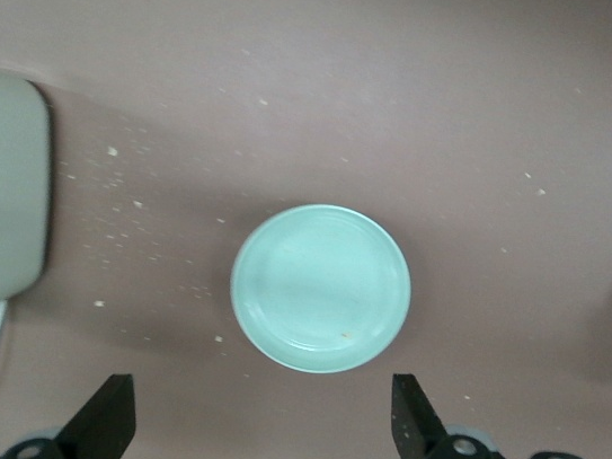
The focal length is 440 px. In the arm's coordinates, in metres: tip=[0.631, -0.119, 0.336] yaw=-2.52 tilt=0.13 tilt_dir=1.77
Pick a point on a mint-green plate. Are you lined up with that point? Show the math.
Mint-green plate: at (322, 285)
Where the gripper would land: (298, 214)
Error right in the image ≈ 0.027 m
Error up in the image ≈ -0.087 m
Image right, in the arm's axes = (cos(yaw), sin(yaw)) = (cos(-2.52), sin(-2.52)) = (-0.813, -0.582)
Image up, in the arm's axes = (-sin(yaw), cos(yaw)) = (0.582, -0.813)
Move = error right × image right + error up × image up = 0.027 × (-0.813, -0.582) + (-0.087) × (0.582, -0.813) = (-0.073, 0.055) m
Target = tip + move = (0.631, -0.119) + (-0.073, 0.055) = (0.558, -0.064) m
Distance to move = √((-0.073)² + 0.055²) = 0.091 m
Lined up (within 0.02 m)? 0.091 ≥ 0.02, so no
